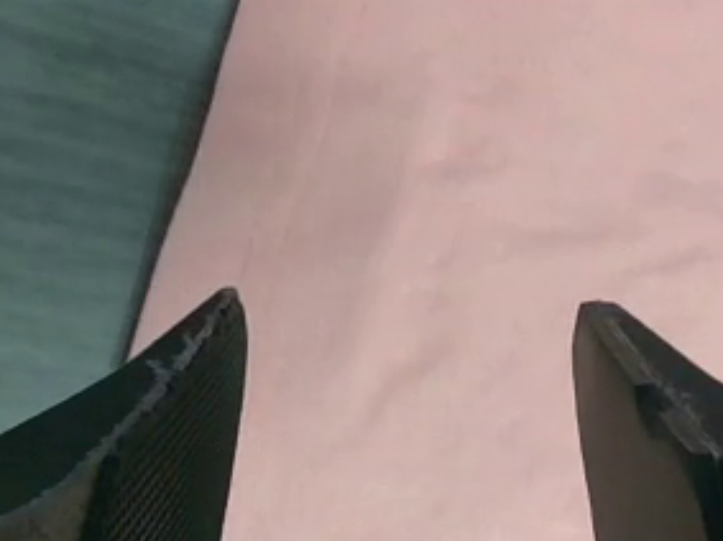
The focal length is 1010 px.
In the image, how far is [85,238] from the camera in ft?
0.620

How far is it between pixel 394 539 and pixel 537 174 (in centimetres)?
9.0

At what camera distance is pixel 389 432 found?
0.226m

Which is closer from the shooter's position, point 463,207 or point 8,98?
point 8,98

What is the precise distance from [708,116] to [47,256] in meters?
0.153

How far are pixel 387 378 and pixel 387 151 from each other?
5.0cm

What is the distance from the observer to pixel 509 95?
0.213 meters

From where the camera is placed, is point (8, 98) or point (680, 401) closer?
point (680, 401)

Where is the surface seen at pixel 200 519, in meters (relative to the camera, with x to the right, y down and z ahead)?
(-0.019, 0.030, 0.125)

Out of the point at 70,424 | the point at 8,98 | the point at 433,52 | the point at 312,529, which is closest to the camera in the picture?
the point at 70,424

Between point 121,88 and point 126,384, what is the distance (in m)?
0.087

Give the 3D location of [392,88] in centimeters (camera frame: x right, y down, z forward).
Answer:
(0.6, -3.7, 20.2)

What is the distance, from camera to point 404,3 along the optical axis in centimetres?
19.8

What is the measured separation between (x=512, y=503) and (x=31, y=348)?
4.69 inches

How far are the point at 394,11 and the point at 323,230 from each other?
46 mm

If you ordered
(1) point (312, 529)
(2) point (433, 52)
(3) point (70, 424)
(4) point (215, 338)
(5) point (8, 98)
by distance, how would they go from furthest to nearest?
(1) point (312, 529), (2) point (433, 52), (5) point (8, 98), (4) point (215, 338), (3) point (70, 424)

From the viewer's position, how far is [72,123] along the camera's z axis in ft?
0.597

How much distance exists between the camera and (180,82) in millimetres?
187

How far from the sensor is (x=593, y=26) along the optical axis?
0.216m

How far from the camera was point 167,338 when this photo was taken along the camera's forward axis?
5.08 inches

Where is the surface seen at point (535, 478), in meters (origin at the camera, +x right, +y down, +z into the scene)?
(0.043, 0.050, 0.246)

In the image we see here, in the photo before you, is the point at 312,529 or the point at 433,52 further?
the point at 312,529

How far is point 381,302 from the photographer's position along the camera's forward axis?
0.707ft
